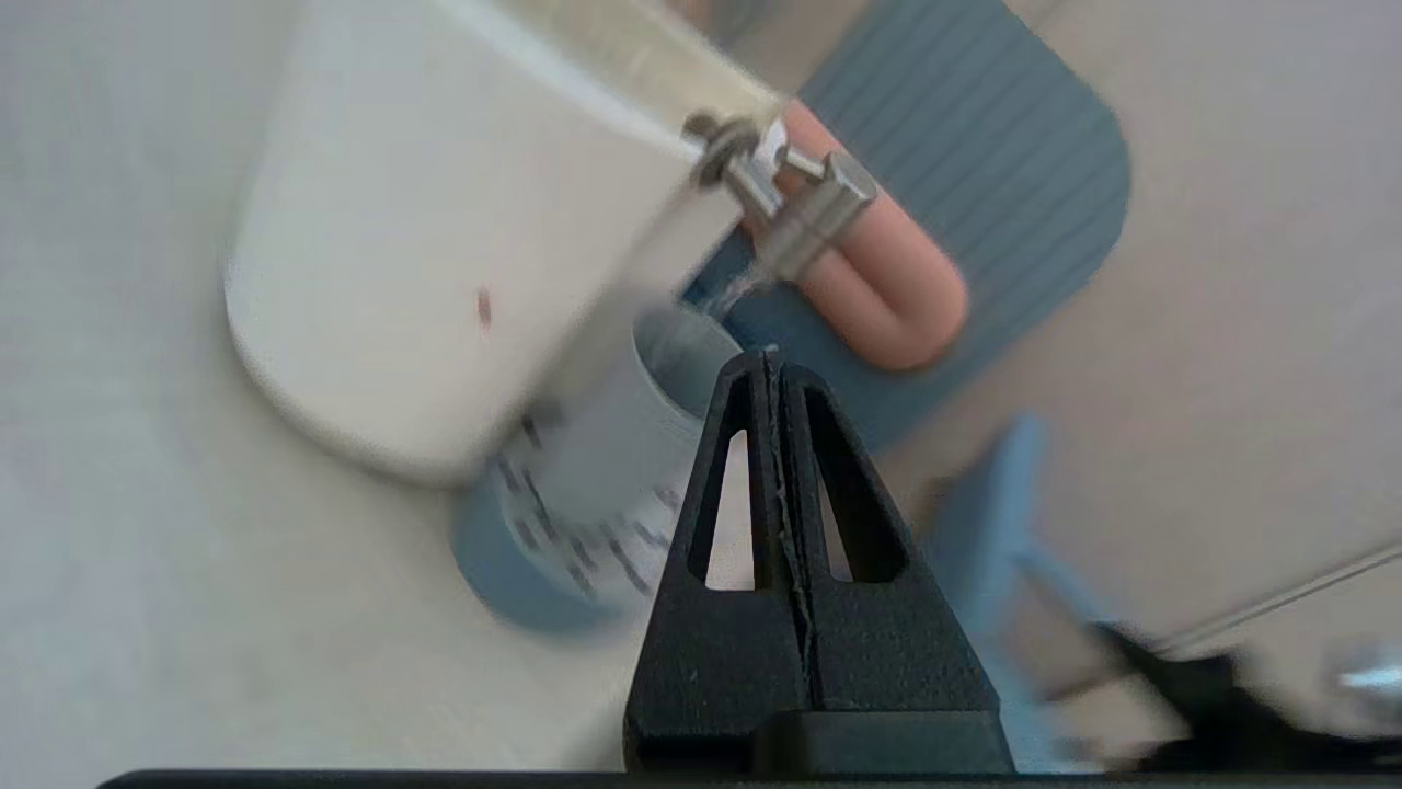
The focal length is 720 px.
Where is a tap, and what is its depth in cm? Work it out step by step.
Location: (805, 220)
Edges: (705, 113), (833, 245)
Apparent size = sqrt((833 - 705)**2 + (245 - 113)**2) = 184 px
Real size ~ 7.8 cm
Distance = focal length * real size / apparent size = 720 * 7.8 / 184 = 30.5 cm
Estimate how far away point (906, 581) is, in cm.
8.3
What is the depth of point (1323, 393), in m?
1.004
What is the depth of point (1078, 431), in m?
1.173
